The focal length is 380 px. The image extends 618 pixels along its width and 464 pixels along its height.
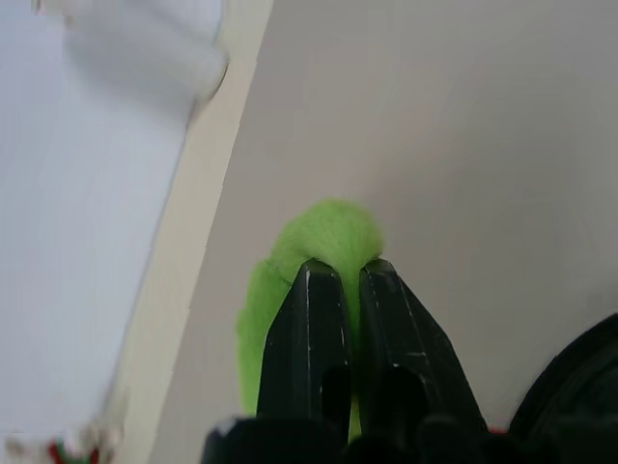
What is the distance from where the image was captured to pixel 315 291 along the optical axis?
2.90 inches

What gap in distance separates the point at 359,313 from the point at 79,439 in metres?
0.420

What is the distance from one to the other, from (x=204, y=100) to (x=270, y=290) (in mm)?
552

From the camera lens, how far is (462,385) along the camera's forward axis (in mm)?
61

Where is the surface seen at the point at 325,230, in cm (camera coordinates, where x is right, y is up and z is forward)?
(0.4, 0.1, 9.1)

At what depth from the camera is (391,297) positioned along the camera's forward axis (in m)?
0.073

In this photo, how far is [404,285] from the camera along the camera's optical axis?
0.076 m

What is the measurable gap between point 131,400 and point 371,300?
18.33 inches

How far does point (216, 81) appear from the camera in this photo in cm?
55.5

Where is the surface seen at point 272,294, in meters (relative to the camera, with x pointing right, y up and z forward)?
(-0.009, -0.016, 0.101)

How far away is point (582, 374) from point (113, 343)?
565 millimetres

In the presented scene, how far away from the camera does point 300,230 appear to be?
3.78 inches

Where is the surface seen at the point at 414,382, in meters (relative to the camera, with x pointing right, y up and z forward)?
(0.017, -0.024, 0.061)

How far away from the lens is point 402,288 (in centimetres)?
7.5

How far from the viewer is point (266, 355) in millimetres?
67

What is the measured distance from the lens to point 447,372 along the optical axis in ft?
0.205

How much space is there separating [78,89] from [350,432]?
0.588 m
